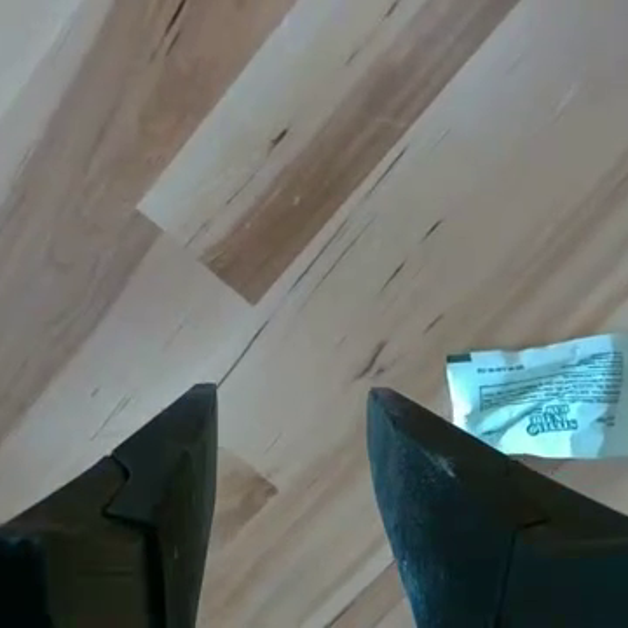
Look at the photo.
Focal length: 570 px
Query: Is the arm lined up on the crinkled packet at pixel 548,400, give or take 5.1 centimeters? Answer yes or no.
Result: no
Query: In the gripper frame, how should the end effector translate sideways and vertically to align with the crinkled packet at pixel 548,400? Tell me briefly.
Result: Shift 7.7 centimeters right and 2.2 centimeters down.
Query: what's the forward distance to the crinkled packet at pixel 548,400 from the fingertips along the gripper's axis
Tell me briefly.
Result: 4.9 centimeters more.
